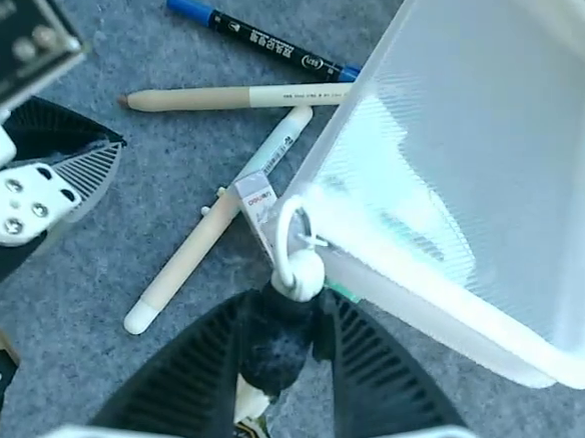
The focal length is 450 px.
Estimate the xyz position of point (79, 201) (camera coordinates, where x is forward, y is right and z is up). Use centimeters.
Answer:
(19.0, -8.7, 0.7)

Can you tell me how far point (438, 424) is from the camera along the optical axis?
8.0 cm

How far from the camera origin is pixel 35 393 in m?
0.217

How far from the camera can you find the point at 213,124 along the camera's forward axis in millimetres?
244

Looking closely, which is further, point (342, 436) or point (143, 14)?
point (143, 14)

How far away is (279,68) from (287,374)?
0.182m

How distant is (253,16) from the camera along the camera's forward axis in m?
0.255

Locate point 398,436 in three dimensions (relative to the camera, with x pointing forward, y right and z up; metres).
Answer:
(0.077, 0.018, -0.037)

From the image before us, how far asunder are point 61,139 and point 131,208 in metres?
0.045

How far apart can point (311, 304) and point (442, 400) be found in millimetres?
43

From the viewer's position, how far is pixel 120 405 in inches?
3.31

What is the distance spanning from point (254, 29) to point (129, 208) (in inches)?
4.61

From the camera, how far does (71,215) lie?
18.9cm

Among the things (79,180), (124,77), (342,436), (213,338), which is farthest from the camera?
(124,77)

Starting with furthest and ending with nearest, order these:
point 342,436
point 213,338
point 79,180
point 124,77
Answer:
point 124,77 → point 79,180 → point 213,338 → point 342,436

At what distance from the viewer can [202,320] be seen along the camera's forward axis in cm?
11.2

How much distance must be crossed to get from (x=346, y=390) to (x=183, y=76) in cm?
20.4

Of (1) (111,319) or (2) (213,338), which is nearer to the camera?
(2) (213,338)

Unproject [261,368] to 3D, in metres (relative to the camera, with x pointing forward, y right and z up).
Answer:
(0.116, -0.008, -0.038)

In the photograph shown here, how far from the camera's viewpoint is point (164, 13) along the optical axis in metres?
0.252

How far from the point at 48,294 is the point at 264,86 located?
148 mm

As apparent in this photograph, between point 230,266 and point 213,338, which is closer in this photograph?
point 213,338

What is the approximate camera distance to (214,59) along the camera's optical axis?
249 mm
